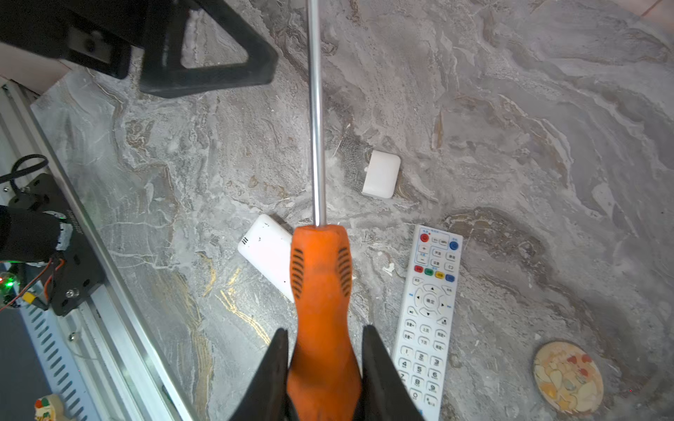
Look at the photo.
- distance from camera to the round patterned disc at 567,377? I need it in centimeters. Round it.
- 22 cm
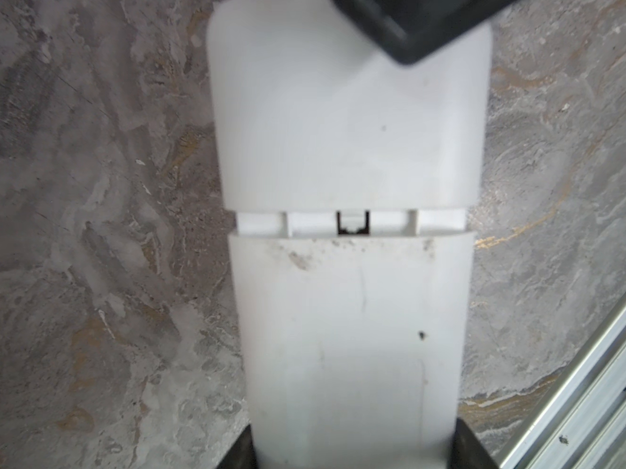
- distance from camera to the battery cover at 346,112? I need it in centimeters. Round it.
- 6 cm
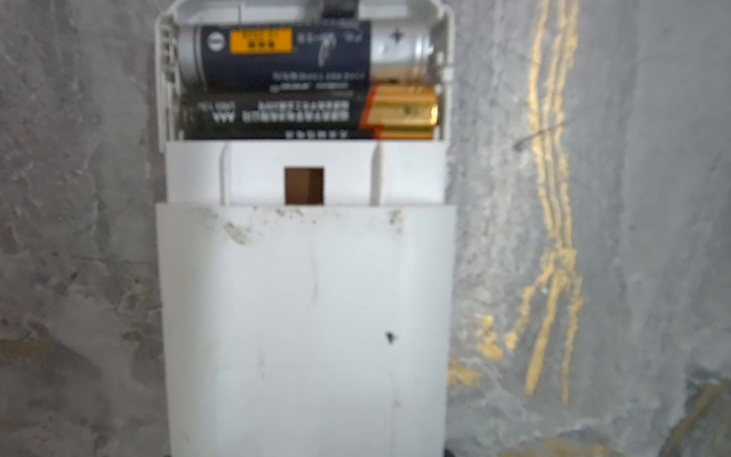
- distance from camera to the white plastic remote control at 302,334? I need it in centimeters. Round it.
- 7 cm
